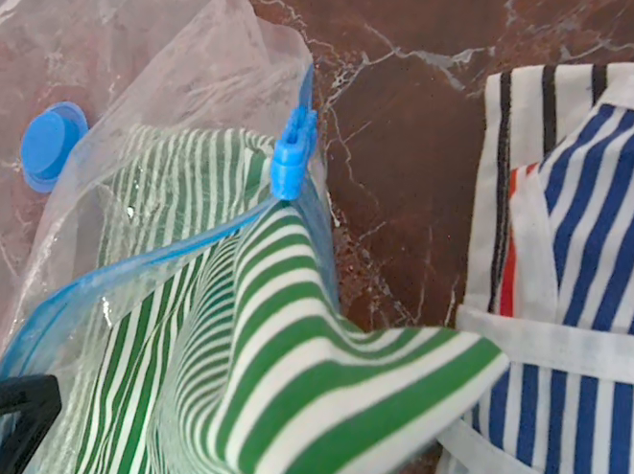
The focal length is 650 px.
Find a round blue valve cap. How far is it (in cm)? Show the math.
Pixel: (56, 129)
Endpoints: (26, 181), (71, 103)
Apparent span = sqrt((71 - 26)^2 + (181 - 103)^2) = 90 px
Actual span ≈ 5.1 cm
Distance from the camera = focal length * actual span / apparent span = 650 * 5.1 / 90 = 36.8 cm
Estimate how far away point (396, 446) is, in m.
0.092
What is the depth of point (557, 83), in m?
0.254
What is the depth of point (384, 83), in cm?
31.0
